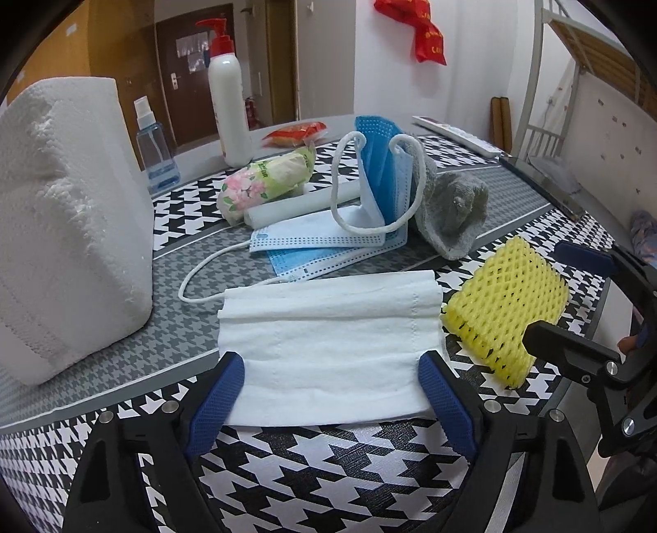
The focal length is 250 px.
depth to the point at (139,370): 0.112 m.
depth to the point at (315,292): 0.129 m.
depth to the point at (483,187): 0.142 m.
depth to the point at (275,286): 0.133 m.
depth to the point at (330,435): 0.098 m.
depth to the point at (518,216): 0.211 m.
